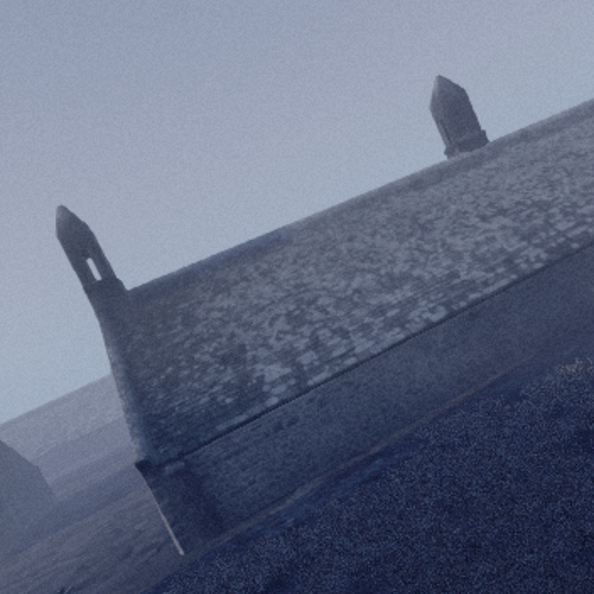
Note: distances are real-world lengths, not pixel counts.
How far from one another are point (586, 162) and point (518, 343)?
1126 centimetres

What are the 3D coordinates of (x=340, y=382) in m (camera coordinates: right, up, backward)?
(1.54, -3.01, -18.50)

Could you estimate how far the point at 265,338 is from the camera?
20263 millimetres

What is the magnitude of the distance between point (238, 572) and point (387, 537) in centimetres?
435

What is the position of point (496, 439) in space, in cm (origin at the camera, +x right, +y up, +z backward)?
(491, -351, -1246)

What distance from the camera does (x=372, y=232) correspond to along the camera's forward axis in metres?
24.2

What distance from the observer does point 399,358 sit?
19003mm

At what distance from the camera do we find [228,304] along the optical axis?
22.1 meters

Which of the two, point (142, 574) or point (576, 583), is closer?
point (576, 583)

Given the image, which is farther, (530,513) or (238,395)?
(238,395)

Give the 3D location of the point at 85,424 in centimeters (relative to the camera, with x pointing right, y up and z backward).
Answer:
(-2844, -1776, -7633)

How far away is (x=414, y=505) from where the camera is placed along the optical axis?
11.3 metres

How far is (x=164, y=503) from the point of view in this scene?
16.7 m

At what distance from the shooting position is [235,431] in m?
17.7

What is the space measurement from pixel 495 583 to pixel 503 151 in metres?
24.8

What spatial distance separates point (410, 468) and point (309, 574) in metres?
4.05

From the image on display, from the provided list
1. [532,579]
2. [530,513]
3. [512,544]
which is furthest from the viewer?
[530,513]

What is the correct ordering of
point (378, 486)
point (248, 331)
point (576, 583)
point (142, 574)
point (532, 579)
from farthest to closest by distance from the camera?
point (248, 331) → point (142, 574) → point (378, 486) → point (532, 579) → point (576, 583)

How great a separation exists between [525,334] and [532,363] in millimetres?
1704

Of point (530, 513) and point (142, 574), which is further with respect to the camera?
point (142, 574)

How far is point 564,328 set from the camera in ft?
67.0

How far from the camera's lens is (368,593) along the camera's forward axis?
30.9ft

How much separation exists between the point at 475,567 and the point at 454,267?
48.4ft
